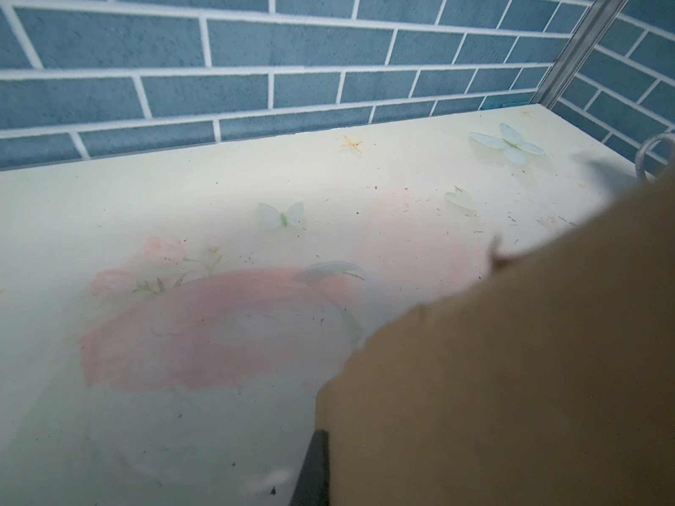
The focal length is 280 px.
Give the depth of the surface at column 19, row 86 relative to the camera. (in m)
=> Estimated at 0.228 m.
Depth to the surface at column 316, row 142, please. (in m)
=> It's 0.334 m away.
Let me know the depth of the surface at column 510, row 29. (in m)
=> That's 0.457 m.
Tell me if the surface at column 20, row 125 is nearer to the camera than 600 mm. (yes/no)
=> yes
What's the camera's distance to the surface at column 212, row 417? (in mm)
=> 146 mm, roughly.
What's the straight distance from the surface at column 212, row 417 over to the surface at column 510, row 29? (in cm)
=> They're about 59.8 cm apart.
